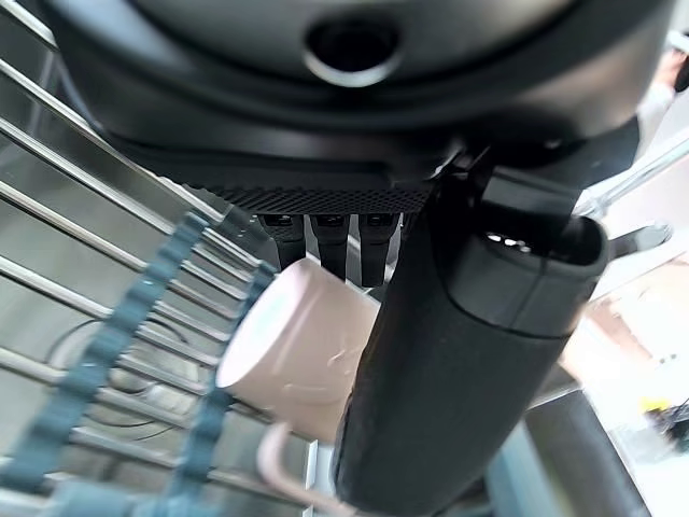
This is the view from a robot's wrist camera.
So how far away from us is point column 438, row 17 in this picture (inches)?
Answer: Approximately 1.6 inches.
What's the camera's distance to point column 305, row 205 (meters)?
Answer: 0.095 meters.
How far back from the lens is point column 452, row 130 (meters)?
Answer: 0.053 meters or so.
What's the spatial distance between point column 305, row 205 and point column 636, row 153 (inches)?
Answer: approx 3.0 inches
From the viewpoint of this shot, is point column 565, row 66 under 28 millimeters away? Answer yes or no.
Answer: no
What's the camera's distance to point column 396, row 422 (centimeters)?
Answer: I'd estimate 7.9 centimeters.
